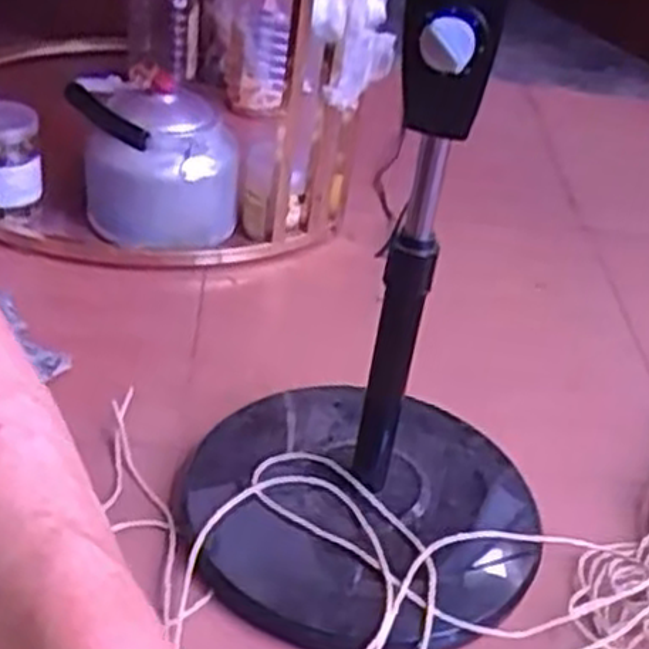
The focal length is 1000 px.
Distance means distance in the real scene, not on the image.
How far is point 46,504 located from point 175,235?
1081mm

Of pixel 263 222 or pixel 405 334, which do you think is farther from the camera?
pixel 263 222

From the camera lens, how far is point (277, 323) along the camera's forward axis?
1287 mm

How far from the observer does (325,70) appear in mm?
1275

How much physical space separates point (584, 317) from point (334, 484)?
1.712 ft

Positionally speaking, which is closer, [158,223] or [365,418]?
[365,418]

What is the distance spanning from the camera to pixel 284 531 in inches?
37.43

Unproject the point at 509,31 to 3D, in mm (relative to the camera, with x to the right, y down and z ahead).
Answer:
(362, -572, 1994)

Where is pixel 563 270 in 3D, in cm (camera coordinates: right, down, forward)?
(32.3, -7.2, 135.1)

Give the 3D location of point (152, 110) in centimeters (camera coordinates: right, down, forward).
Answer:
(-22.1, -27.5, 130.9)

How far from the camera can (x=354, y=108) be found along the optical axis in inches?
50.52

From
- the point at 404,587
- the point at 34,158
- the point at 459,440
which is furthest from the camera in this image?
the point at 34,158

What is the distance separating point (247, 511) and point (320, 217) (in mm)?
598

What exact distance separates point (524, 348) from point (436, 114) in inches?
24.29

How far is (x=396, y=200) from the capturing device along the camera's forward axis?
1.56m

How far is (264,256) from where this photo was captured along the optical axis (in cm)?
136.0

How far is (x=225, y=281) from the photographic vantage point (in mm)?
1313

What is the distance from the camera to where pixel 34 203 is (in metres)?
1.31

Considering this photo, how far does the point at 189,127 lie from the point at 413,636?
0.70 metres

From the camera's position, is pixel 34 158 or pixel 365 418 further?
pixel 34 158

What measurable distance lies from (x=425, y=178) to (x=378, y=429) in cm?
37.7

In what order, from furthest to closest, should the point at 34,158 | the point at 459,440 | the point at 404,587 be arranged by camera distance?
1. the point at 34,158
2. the point at 459,440
3. the point at 404,587

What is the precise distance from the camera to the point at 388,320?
93.4 centimetres
